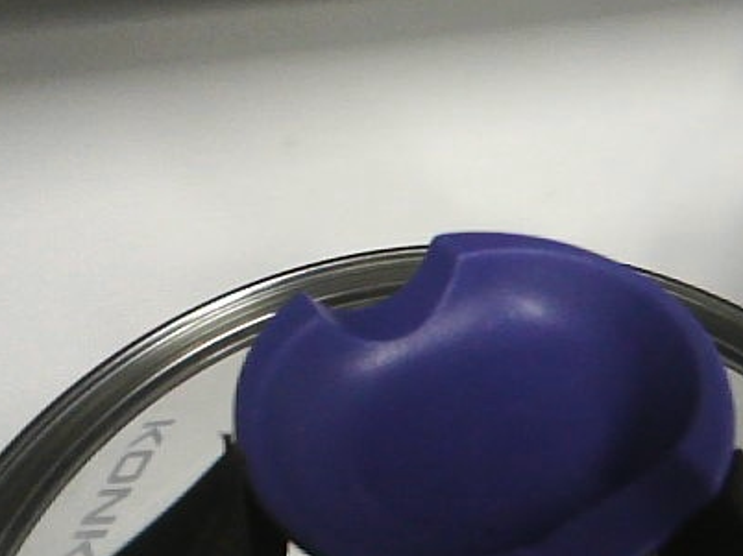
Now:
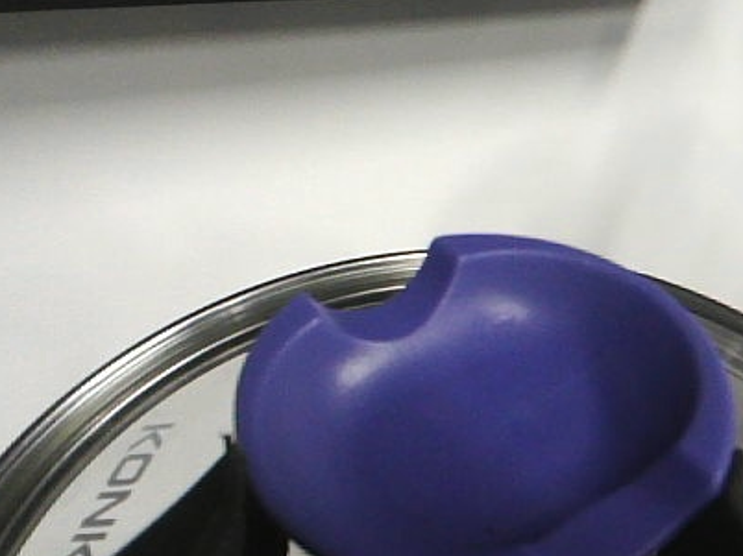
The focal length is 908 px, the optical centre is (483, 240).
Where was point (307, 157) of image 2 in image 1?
[674, 94]
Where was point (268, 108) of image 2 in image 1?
[642, 42]
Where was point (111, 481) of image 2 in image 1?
moved
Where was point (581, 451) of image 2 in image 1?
moved
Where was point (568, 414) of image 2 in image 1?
moved
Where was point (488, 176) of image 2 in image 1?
out of view
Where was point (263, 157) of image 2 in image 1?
[632, 93]
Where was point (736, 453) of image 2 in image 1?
on the gripper
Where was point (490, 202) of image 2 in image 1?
out of view
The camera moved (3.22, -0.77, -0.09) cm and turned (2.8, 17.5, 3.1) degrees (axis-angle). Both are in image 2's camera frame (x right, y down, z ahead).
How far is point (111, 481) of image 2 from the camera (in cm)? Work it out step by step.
Match in image 1: it moved, so can't triangulate
Estimated depth ≈ 16.2 cm
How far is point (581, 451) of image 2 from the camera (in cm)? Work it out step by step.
Match in image 1: it moved, so can't triangulate
Estimated depth ≈ 10.9 cm
